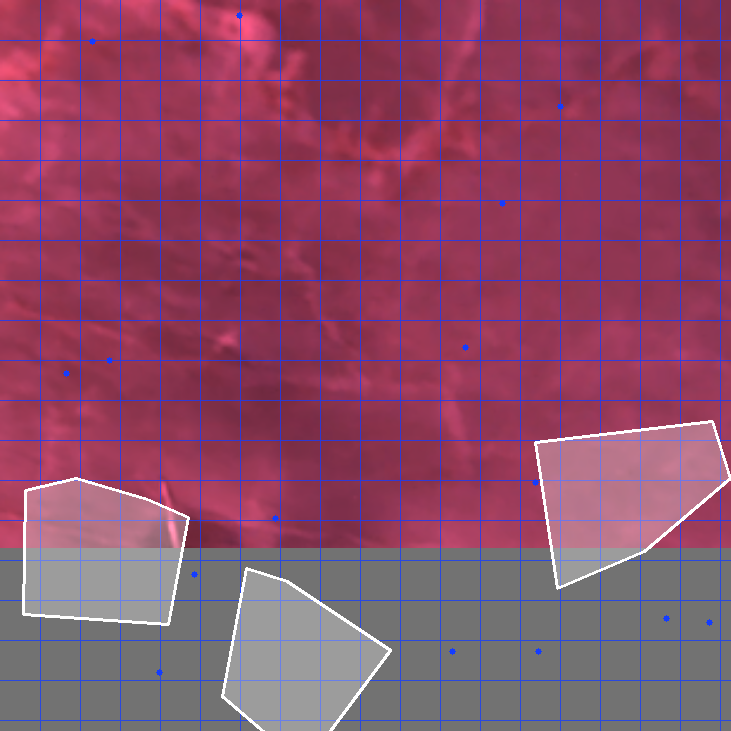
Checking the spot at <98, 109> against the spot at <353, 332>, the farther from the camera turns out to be the spot at <353, 332>.
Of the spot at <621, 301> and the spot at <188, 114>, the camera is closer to the spot at <188, 114>.
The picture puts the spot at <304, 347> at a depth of 84 mm.
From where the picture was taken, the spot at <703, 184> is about 83 mm away.
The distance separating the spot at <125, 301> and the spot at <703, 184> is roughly 55 mm.
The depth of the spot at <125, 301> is 75 mm.
